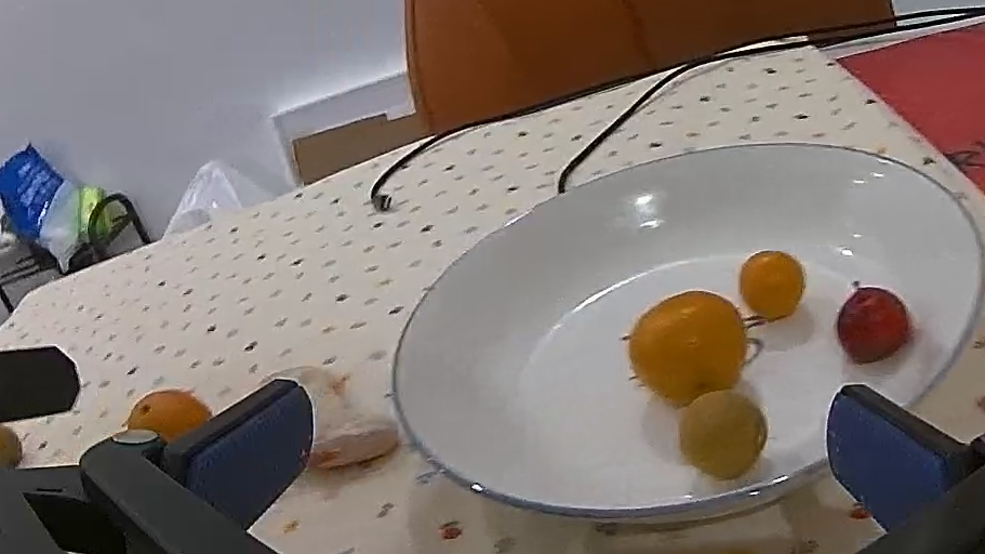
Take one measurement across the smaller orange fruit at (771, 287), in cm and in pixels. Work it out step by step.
Physical span ≈ 2.5 cm
Edge pixels: (771, 251), (771, 320)
Span in the image = 320 − 251 = 69 px
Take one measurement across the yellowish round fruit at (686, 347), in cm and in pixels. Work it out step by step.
Physical span ≈ 3.9 cm
Edge pixels: (632, 369), (743, 325)
Span in the image = √((743 − 632)² + (369 − 325)²) = 119 px
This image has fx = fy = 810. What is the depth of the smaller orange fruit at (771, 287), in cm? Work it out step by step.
Distance = focal length × physical span ÷ span in the image = 810 × 2.5 ÷ 69 = 29.3 cm
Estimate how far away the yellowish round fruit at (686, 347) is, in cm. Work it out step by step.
Distance = focal length × physical span ÷ span in the image = 810 × 3.9 ÷ 119 = 26.5 cm
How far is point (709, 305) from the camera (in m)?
0.256
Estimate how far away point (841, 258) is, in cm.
29.8
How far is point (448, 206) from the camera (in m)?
0.488
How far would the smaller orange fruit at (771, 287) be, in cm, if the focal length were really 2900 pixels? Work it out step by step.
Distance = focal length × physical span ÷ span in the image = 2900 × 2.5 ÷ 69 = 105.1 cm
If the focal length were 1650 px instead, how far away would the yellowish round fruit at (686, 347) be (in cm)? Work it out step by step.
Distance = focal length × physical span ÷ span in the image = 1650 × 3.9 ÷ 119 = 54.1 cm
